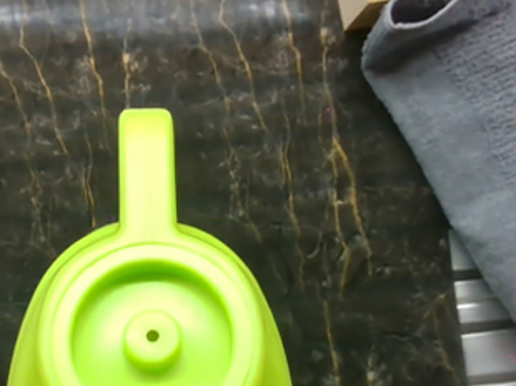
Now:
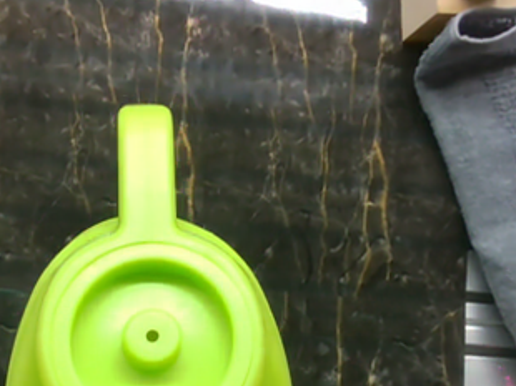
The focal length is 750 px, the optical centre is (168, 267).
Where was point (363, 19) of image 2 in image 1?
[300, 15]
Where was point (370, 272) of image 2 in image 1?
[351, 270]
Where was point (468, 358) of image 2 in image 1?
[466, 337]
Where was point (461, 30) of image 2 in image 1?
[395, 18]
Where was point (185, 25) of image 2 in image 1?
[122, 62]
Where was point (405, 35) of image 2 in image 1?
[345, 24]
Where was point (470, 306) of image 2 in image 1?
[459, 285]
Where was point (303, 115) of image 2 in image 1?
[256, 127]
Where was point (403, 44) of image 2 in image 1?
[345, 33]
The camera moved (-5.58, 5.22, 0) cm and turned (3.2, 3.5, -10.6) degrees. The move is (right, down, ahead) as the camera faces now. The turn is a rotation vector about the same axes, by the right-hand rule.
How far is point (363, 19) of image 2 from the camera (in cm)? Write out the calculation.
Match in image 1: (300, 15)
Lens distortion: small
Without the rotation = (300, 15) rotated by (-3.2, -3.5, 10.6) degrees = (291, 86)
Shift in x = 291 - 363 = -72 px
Pixels from centre = 291 - 168 = 123 px
Depth = (focal length * move right - pixels from centre * move ahead) / shift = (750 * (-5.58) - 123 * 0) / (-72) = (-4185 - 0) / (-72) = -4185 / (-72) = 58.1 cm
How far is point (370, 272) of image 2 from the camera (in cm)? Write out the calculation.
Match in image 1: (351, 270)
Lens distortion: small
Without the rotation = (351, 270) rotated by (-3.2, -3.5, 10.6) degrees = (296, 341)
Shift in x = 296 - 370 = -74 px
Pixels from centre = 296 - 168 = 128 px
Depth = (focal length * move right - pixels from centre * move ahead) / shift = (750 * (-5.58) - 128 * 0) / (-74) = (-4185 - 0) / (-74) = -4185 / (-74) = 56.6 cm
